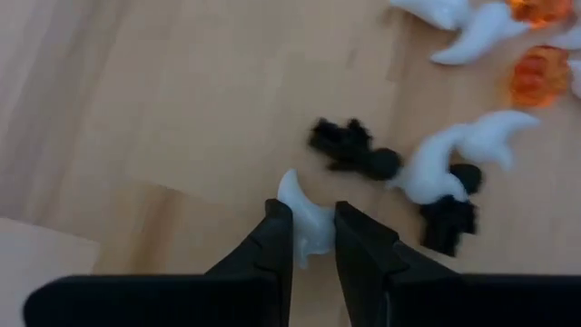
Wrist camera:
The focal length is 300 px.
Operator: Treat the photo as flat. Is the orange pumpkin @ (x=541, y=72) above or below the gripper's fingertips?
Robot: above
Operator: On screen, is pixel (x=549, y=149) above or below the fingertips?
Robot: above
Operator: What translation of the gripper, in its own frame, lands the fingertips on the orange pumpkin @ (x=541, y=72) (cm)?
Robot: 9 to the right, 5 up, 3 forward
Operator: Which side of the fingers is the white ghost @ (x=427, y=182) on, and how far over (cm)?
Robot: 4 to the right
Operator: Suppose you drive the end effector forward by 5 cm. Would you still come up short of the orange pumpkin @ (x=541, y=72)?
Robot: no
